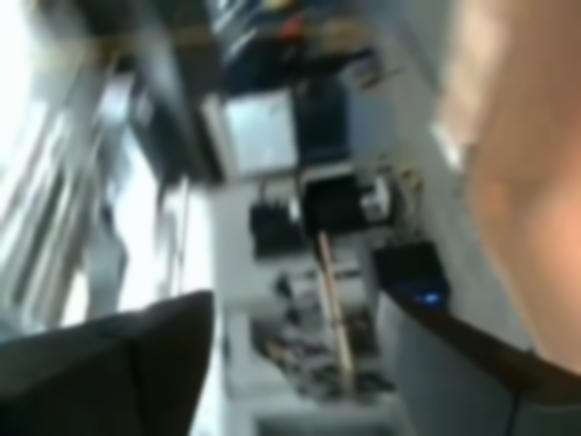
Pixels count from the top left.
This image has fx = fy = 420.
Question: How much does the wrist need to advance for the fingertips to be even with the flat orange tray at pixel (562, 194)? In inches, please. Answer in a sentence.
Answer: Ignoring sideways offset, the flat orange tray at pixel (562, 194) is ahead of the fingertips along the gripper's axis by 5.3 inches.

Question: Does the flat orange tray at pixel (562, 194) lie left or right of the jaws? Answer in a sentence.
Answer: The flat orange tray at pixel (562, 194) is positioned to the gripper's right.

